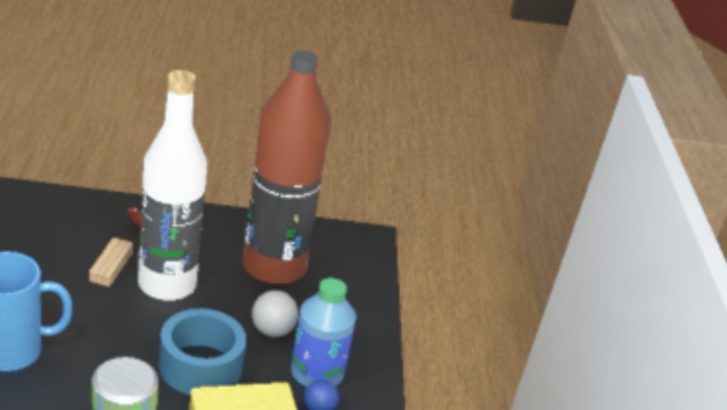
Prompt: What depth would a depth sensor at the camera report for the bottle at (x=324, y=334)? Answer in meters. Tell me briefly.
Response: Estimated at 1.24 metres.

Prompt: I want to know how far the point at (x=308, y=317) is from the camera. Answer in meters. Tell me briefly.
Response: It's roughly 1.24 metres from the lens.

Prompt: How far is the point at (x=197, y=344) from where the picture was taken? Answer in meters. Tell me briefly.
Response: The camera is 1.31 metres from the point at (x=197, y=344).

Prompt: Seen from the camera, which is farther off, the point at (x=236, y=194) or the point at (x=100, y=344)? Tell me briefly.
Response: The point at (x=236, y=194).

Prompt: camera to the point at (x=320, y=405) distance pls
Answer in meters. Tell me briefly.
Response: Close to 1.23 metres.

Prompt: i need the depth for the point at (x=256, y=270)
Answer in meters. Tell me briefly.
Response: It's 1.43 metres away.

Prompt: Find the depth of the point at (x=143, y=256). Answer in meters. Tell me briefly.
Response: It's 1.35 metres away.

